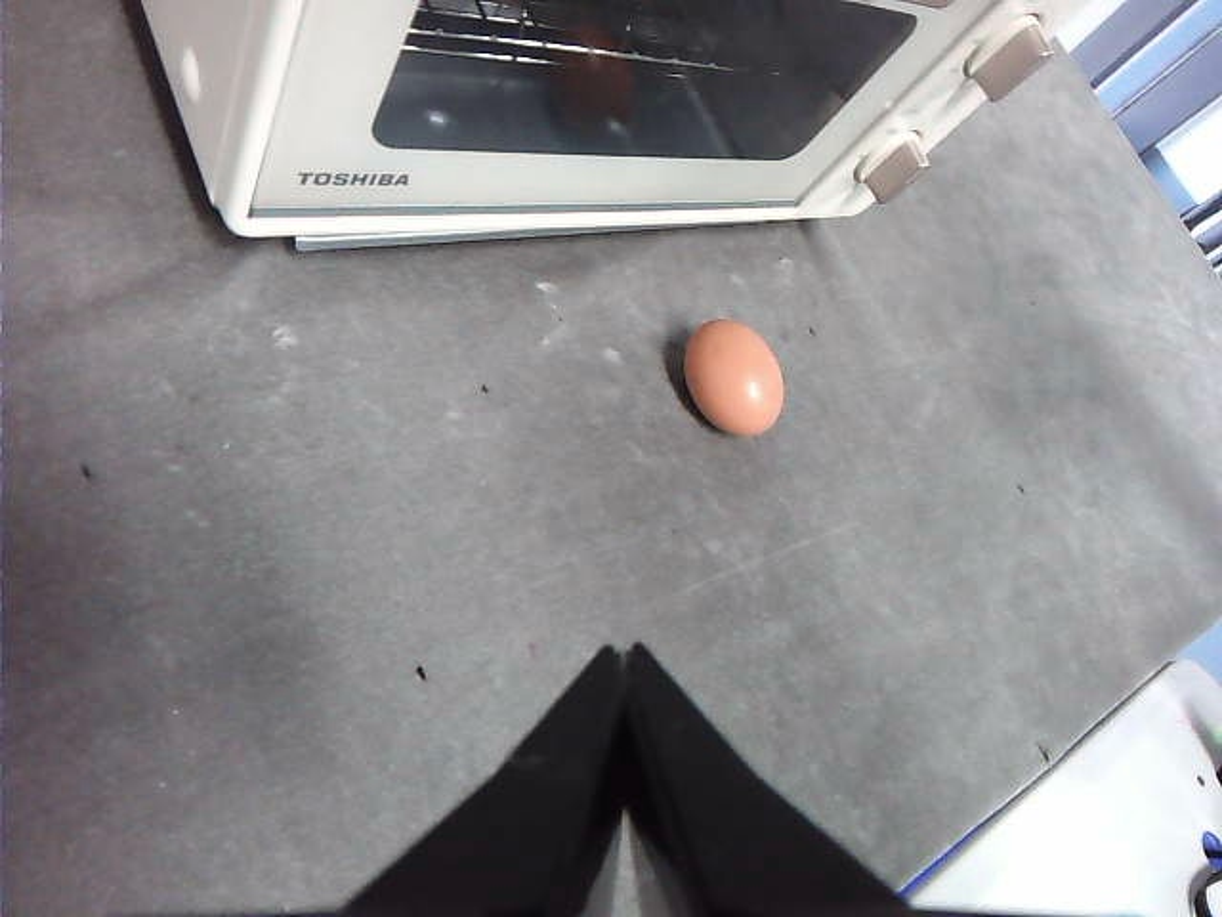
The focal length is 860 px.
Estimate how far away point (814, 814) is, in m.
0.35
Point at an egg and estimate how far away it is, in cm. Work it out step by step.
Pixel: (732, 371)
Opposite edges: (707, 323), (761, 432)
Apparent size = sqrt((761 - 707)**2 + (432 - 323)**2) = 122 px
Real size ~ 5.9 cm
Distance from the camera = focal length * real size / apparent size = 860 * 5.9 / 122 = 41.6 cm
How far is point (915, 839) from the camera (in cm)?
37.3
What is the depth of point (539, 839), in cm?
7.5
